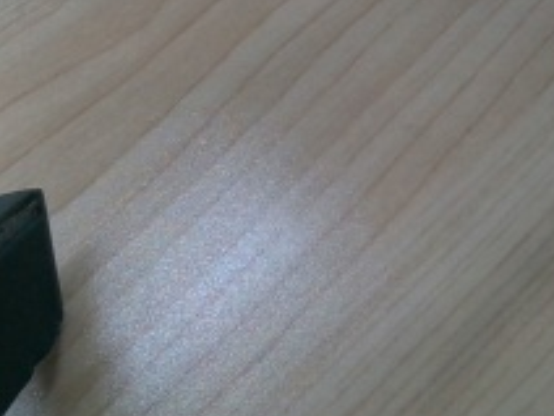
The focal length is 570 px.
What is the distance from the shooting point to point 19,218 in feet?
0.254

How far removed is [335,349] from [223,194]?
0.035 m

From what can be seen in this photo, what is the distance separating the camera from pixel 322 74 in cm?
11.8

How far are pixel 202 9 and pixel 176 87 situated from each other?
2.1cm

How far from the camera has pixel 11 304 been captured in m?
0.075

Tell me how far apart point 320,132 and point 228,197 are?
0.074 feet

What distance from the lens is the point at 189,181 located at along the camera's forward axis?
0.355ft

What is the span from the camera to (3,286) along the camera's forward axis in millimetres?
73

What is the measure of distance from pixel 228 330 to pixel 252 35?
0.063 m

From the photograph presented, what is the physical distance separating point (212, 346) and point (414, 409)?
0.035 m

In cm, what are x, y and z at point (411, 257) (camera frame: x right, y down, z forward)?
(2.4, 0.9, 10.2)

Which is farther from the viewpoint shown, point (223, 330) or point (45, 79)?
point (45, 79)

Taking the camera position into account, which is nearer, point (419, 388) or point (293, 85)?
point (419, 388)

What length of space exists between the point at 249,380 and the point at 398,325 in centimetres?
2.7

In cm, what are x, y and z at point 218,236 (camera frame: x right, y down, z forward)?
(-1.0, 0.5, 10.4)

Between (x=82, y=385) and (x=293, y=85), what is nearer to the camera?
(x=82, y=385)

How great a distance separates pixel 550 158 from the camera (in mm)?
109

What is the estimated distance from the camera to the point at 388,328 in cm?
9.6

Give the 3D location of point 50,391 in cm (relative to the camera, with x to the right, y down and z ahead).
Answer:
(-3.7, 3.0, 9.3)

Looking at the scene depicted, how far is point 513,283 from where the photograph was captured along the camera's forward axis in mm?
99

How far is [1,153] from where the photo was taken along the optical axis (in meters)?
0.111
